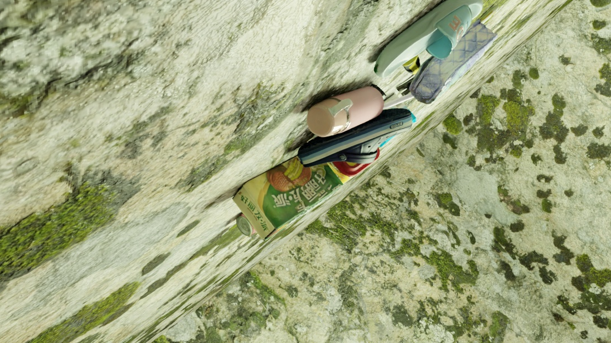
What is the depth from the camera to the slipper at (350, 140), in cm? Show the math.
Edge pixels: (301, 163), (415, 117)
True size across the line of sight ≈ 25.5 cm
Size in pixels = sqrt((415 - 301)^2 + (163 - 117)^2) = 123 px
Focal length ≈ 510 px
Distance = focal length * true size / size in pixels = 510 * 25.5 / 123 = 105.7 cm
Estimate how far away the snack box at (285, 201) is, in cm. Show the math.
Edge pixels: (241, 231), (336, 168)
True size across the line of sight ≈ 24.7 cm
Size in pixels = sqrt((336 - 241)^2 + (231 - 168)^2) = 114 px
Distance = focal length * true size / size in pixels = 510 * 24.7 / 114 = 110.5 cm
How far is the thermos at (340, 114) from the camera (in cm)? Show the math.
Edge pixels: (307, 124), (384, 99)
True size across the line of sight ≈ 14.7 cm
Size in pixels = sqrt((384 - 307)^2 + (124 - 99)^2) = 81 px
Distance = focal length * true size / size in pixels = 510 * 14.7 / 81 = 92.6 cm
